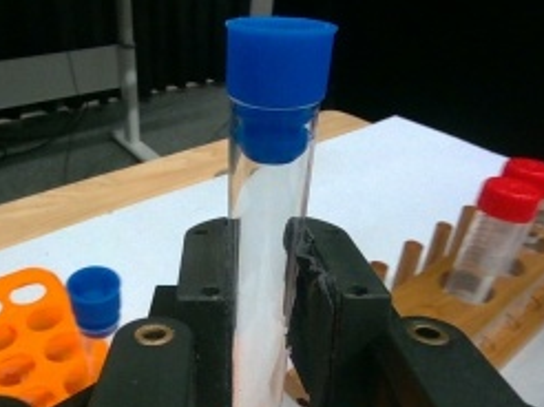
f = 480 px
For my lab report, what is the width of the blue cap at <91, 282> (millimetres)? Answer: 14
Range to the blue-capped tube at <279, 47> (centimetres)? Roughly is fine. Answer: 5
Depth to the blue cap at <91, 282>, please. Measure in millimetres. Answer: 148
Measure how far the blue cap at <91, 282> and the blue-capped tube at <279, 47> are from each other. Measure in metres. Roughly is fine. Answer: 0.11
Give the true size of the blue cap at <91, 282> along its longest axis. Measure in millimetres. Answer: 22
